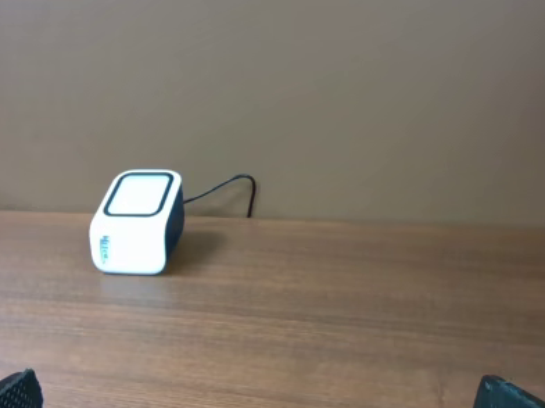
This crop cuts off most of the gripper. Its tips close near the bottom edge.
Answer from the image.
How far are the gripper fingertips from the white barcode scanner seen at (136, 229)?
421 mm.
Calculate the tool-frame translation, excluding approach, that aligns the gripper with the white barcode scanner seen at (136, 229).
Left: 134 mm, then down: 133 mm.
